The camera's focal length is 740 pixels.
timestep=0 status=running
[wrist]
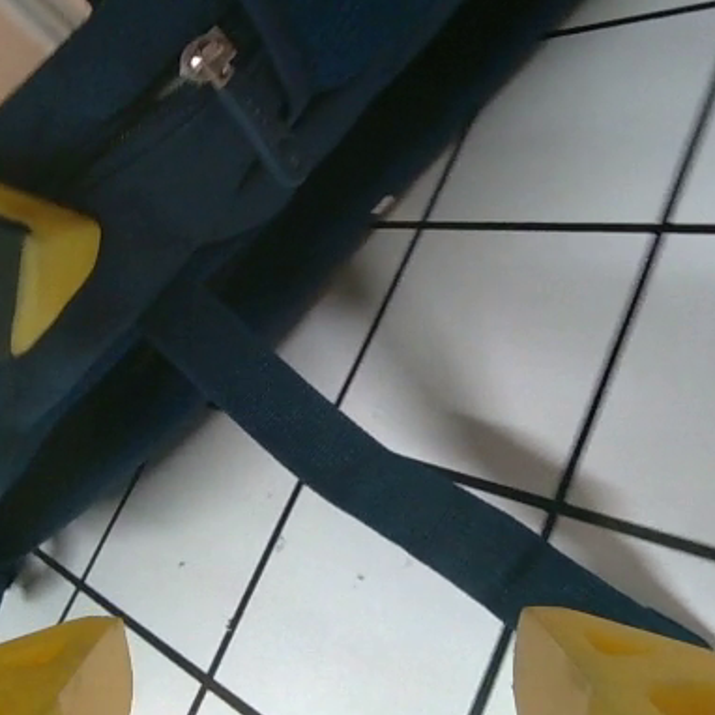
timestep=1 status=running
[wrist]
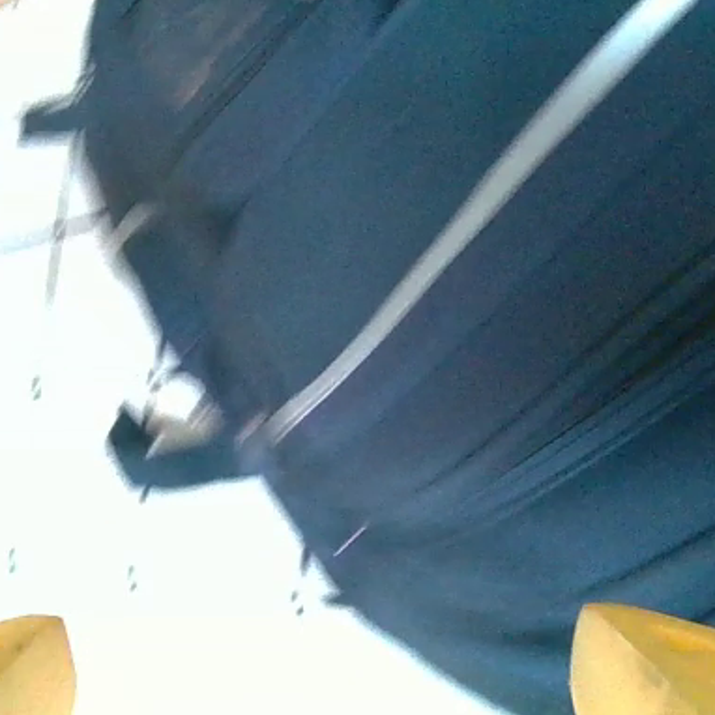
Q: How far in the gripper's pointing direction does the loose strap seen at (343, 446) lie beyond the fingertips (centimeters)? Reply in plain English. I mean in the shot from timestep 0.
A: 11.9cm forward.
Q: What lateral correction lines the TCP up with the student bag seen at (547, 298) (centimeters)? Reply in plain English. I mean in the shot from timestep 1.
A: Just about 5.4cm to the right.
